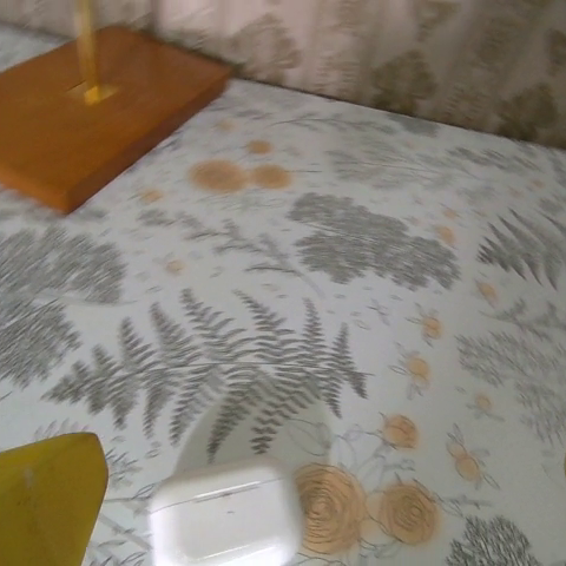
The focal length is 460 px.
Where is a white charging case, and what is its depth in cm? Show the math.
Pixel: (231, 513)
Edge pixels: (150, 511), (300, 511)
Apparent size = 300 - 150 = 150 px
Actual size ≈ 5.9 cm
Depth = focal length * actual size / apparent size = 460 * 5.9 / 150 = 18.1 cm
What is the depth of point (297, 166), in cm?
37.3
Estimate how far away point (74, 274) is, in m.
0.259
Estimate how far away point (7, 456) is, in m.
0.077
